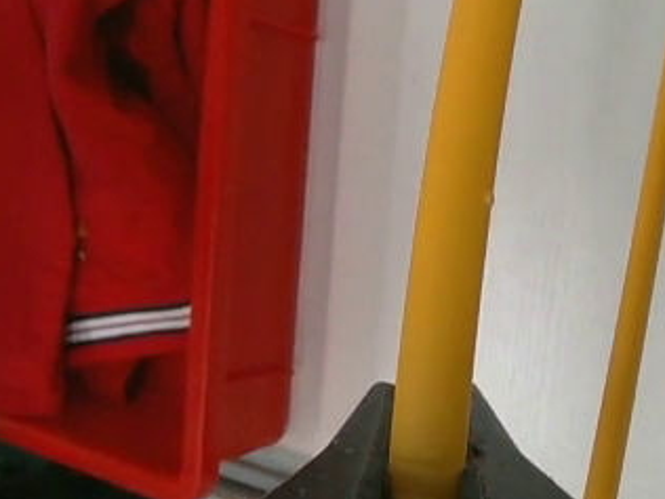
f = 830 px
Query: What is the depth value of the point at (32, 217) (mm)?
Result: 481
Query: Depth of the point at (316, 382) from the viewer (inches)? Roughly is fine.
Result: 18
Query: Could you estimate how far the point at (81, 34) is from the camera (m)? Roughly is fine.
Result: 0.41
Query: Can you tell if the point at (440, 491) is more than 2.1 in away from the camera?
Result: Yes
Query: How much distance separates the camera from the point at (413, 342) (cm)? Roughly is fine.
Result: 10
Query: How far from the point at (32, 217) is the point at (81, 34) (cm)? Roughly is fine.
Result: 12
